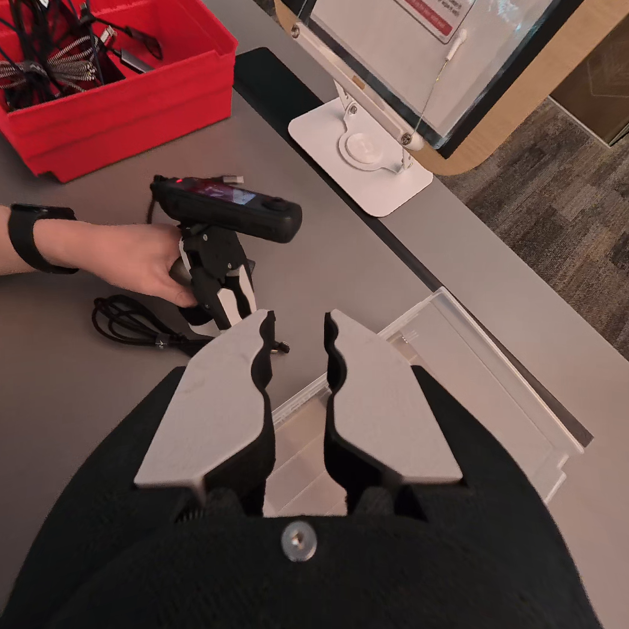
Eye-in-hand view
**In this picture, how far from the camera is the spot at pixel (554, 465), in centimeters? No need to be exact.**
It's about 30 cm away.

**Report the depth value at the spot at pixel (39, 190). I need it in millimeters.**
About 383 mm.

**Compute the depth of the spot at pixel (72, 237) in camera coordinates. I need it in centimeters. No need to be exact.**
Depth: 26 cm.

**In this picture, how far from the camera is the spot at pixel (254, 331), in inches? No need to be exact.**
4 in or so.

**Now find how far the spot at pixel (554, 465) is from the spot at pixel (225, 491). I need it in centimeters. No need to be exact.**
Around 37 cm, point to point.

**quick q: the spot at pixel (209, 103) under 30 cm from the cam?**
No.

